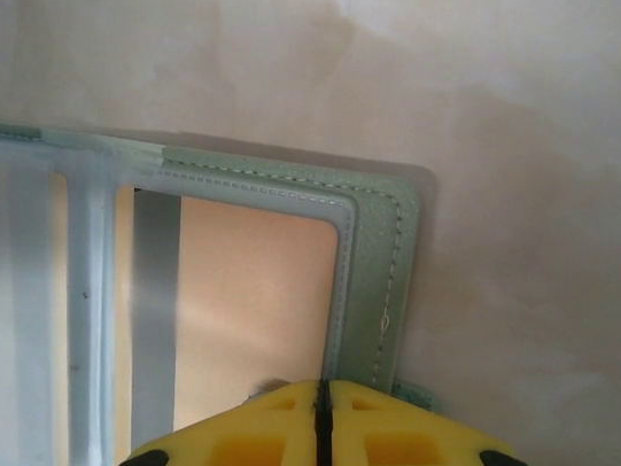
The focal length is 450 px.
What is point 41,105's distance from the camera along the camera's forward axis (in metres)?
0.120

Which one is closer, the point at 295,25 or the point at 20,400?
the point at 295,25

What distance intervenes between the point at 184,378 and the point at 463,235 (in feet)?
0.241

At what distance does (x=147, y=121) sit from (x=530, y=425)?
0.105 m

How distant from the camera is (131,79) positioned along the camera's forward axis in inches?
4.24

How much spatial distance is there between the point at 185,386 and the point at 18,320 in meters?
0.061

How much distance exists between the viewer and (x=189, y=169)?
10.2 cm

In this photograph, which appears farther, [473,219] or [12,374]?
[12,374]

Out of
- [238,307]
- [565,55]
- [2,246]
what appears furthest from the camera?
[2,246]

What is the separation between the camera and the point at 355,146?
0.089 m

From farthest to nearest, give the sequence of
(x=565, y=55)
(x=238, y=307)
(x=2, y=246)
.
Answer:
(x=2, y=246) → (x=238, y=307) → (x=565, y=55)

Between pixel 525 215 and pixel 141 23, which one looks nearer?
pixel 525 215

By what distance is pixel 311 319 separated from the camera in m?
0.095

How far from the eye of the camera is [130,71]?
0.108 m

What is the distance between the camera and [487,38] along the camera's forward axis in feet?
0.250

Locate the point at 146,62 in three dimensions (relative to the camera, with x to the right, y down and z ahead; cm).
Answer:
(-3.8, -4.0, 10.5)

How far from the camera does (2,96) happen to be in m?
0.126

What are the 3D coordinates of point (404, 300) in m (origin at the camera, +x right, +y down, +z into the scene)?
(0.019, 0.013, 0.088)

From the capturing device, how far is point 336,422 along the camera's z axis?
0.071 m

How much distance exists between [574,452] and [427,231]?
49 millimetres

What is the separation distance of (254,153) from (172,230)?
0.027 metres

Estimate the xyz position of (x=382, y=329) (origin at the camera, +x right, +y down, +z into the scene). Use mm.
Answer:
(14, 19, 90)

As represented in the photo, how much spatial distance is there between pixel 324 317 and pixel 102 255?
0.061 meters
